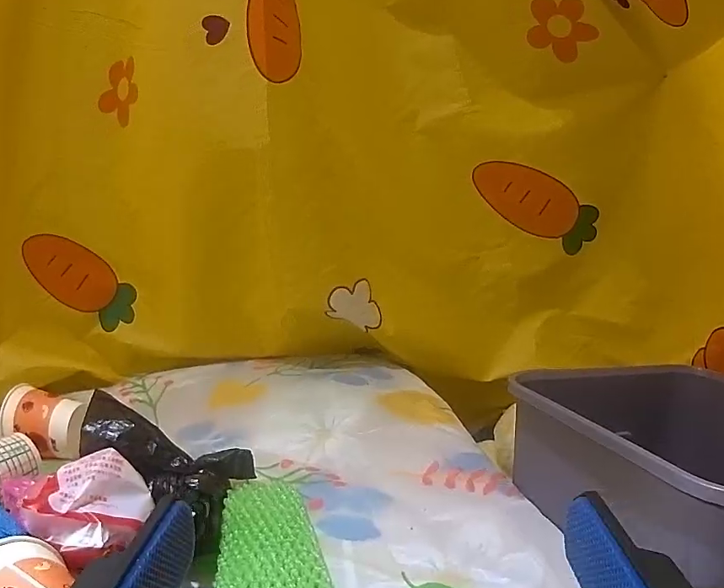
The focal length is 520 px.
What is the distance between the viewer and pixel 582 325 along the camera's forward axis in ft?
2.064

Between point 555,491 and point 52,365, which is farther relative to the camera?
point 52,365

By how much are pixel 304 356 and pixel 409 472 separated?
0.813 feet

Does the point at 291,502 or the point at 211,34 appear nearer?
the point at 291,502

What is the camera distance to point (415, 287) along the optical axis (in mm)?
585

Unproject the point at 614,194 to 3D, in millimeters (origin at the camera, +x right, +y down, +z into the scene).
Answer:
(312, -134, 593)

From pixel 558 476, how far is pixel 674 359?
0.354m

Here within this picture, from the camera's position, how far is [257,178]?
49.1 centimetres

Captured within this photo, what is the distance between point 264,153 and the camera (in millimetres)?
480

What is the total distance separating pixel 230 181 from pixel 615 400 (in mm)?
412

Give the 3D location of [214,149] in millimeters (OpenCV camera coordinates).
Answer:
(-145, -146, 489)

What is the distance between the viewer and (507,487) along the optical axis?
34.5 cm

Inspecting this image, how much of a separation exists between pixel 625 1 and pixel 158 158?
21.99 inches

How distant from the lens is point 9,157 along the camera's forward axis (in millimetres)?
505

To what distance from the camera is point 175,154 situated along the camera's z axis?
507 millimetres

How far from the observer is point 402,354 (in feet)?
1.912
